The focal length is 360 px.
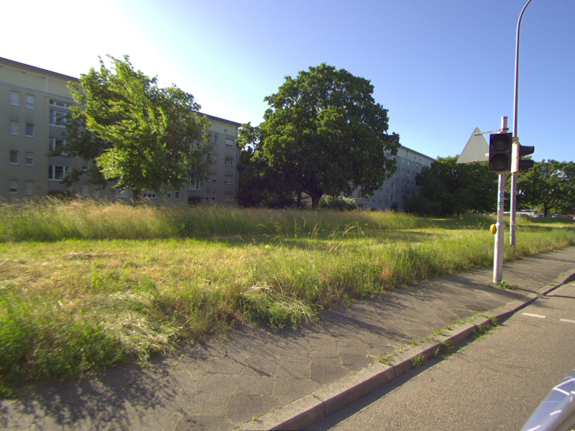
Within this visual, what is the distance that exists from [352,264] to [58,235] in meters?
8.16

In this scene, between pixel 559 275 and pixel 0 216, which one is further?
pixel 0 216

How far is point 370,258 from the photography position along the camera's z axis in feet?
23.8

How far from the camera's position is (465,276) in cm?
788

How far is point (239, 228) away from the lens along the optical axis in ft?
46.3

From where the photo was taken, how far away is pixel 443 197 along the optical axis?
66317mm

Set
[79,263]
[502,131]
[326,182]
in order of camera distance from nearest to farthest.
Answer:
1. [79,263]
2. [502,131]
3. [326,182]

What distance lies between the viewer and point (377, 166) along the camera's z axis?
40.3m

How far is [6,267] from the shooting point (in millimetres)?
5478

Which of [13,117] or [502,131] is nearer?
[502,131]

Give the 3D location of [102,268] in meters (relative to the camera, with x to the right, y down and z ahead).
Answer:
(-3.11, 0.86, 5.91)

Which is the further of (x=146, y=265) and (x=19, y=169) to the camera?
(x=19, y=169)

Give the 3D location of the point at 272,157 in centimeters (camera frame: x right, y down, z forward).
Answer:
(-136, -496, 3175)

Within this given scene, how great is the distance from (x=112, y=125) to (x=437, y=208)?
60737 mm

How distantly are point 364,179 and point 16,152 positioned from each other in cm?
3347

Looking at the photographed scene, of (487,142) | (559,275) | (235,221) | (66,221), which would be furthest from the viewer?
(235,221)

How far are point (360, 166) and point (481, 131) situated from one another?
26.7 meters

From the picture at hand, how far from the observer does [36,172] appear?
3411 centimetres

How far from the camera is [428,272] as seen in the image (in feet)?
25.4

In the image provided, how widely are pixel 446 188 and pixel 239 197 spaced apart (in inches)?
1599

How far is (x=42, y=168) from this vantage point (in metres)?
34.5

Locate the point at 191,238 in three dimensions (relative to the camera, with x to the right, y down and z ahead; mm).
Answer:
(-3016, 698, 11119)

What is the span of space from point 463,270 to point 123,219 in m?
9.91
